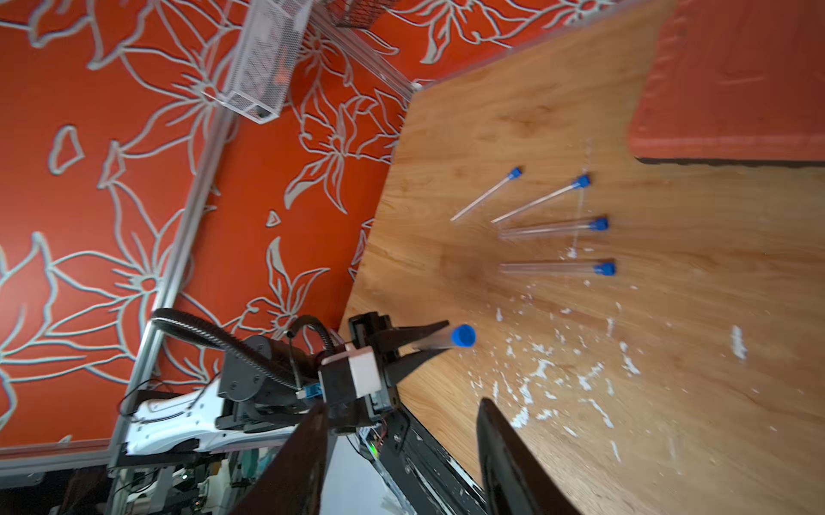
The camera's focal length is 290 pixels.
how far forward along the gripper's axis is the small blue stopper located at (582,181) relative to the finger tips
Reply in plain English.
Still 0.352m.
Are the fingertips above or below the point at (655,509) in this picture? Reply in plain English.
In the picture, the fingertips are above the point at (655,509).
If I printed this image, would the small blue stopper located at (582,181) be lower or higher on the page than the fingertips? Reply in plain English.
In the image, the small blue stopper located at (582,181) appears higher than the fingertips.
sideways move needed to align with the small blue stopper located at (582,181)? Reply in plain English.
Best guess: 0.254m to the right.
